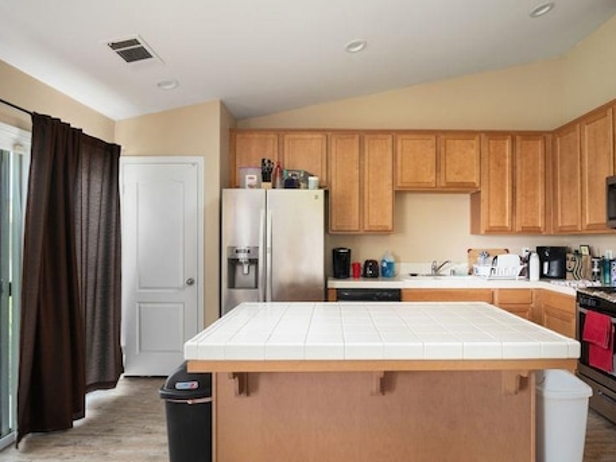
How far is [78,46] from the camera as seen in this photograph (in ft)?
8.71

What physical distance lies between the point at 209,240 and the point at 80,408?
1.59 m

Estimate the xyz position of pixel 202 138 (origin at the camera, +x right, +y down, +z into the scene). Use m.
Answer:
(-0.93, -0.82, 3.98)

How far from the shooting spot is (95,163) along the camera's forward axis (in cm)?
339

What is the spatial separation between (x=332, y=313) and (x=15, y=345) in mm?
2094

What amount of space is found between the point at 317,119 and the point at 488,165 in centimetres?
177

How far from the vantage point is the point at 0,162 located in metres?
2.78

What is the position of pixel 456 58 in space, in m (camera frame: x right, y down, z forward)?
(1.35, -1.57, 3.95)

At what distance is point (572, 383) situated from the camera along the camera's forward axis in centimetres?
199

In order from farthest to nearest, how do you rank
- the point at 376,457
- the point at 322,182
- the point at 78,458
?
the point at 322,182 → the point at 78,458 → the point at 376,457

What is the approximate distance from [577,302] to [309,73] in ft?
9.05

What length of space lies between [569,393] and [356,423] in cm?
101

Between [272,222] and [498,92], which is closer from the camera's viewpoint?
[272,222]

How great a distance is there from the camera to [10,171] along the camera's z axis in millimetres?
2832

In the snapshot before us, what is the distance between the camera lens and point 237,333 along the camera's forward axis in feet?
5.86

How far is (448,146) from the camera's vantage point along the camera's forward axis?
13.7 feet

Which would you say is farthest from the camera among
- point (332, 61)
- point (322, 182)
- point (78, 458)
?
point (322, 182)

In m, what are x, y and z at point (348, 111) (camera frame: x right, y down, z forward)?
(0.43, -1.24, 4.54)

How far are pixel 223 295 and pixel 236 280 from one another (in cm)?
17

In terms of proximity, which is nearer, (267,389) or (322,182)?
(267,389)

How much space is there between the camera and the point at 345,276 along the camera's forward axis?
4.21m

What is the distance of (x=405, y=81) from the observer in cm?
433

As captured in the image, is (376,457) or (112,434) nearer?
(376,457)
